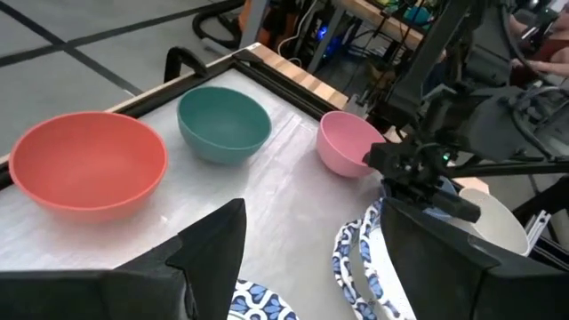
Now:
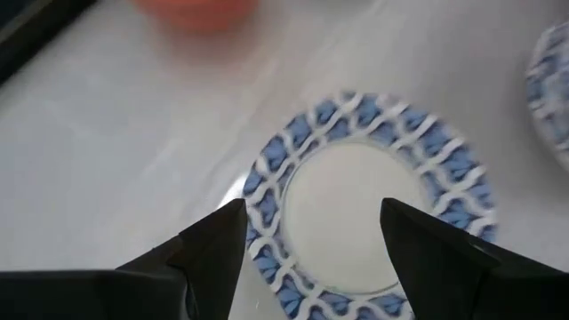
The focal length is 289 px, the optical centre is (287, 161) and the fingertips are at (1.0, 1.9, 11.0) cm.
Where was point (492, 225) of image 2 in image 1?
out of view
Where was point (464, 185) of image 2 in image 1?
out of view
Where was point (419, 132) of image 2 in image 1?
[262, 303]
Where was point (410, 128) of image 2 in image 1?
[256, 300]
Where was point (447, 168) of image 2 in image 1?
out of view
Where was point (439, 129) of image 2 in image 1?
[275, 300]
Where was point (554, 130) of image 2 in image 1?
[348, 293]
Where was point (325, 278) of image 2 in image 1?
out of view
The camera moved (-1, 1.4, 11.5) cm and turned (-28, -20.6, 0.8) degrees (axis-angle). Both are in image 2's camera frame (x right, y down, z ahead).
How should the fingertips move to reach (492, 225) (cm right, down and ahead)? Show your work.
Match in image 1: out of view, so can't triangulate
Estimated depth ≈ 22.0 cm
Right of the camera ≈ 15.8 cm
Down from the camera ≈ 4.9 cm
Offset = (right, down, depth) − fingertips = (15.8, 4.9, 22.0) − (1.0, 1.9, 11.0) = (14.8, 3.0, 11.0) cm
Is that point where the fingertips would close? no
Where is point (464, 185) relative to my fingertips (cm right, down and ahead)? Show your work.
Match in image 1: out of view, so can't triangulate
Estimated depth ≈ 23.1 cm
Right of the camera ≈ 14.3 cm
Down from the camera ≈ 1.9 cm
Offset = (right, down, depth) − fingertips = (14.3, 1.9, 23.1) − (1.0, 1.9, 11.0) = (13.3, 0.0, 12.1) cm
Is that point where the fingertips would close? no
